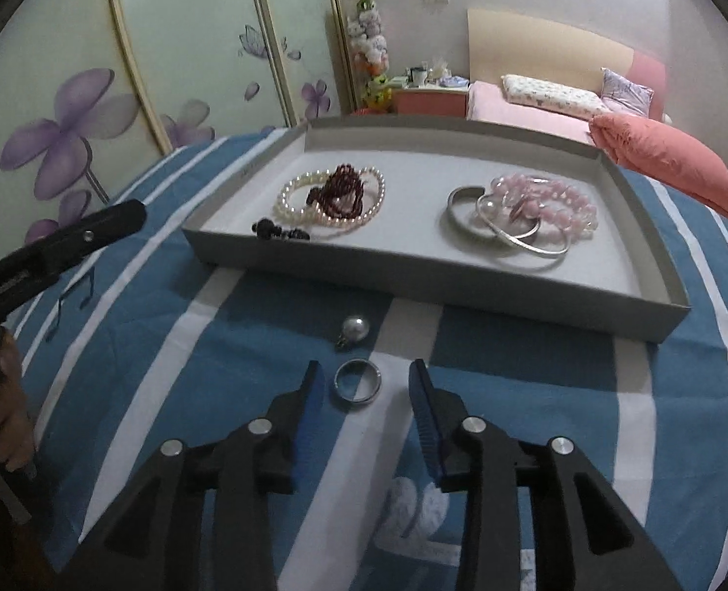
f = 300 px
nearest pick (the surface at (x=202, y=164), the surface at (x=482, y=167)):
the surface at (x=482, y=167)
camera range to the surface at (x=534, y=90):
1.169 m
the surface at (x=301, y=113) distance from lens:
1.431 m
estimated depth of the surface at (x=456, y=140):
0.258 m
